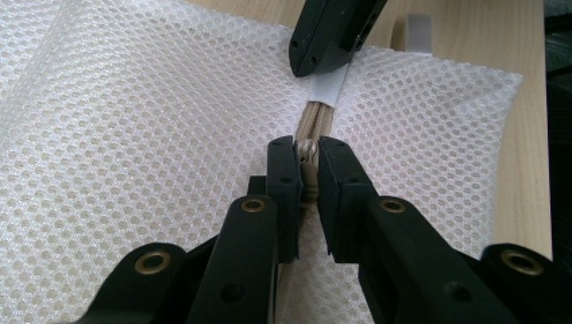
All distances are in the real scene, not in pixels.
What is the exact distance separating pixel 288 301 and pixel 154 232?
0.05 metres

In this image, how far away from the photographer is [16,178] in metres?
0.11

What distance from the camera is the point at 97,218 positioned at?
10.5cm

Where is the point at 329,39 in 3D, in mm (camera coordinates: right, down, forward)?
(16, -44, 104)

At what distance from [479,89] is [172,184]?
0.13 metres

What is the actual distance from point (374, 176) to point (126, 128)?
3.93 inches

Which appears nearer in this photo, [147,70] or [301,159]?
[301,159]

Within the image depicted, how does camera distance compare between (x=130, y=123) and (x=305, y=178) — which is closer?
(x=305, y=178)

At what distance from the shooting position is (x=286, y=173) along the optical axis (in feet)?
0.25

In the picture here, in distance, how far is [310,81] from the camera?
0.419ft

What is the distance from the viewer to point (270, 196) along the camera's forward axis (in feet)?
0.24

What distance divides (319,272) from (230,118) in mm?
69

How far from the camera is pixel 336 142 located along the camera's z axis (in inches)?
3.59

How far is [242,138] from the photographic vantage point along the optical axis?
119 millimetres

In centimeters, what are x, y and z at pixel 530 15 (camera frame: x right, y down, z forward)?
(13.4, -8.0, 15.9)

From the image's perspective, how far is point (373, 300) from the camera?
68 mm

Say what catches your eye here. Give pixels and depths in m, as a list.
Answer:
- beige zipper (315, 124): 0.122 m
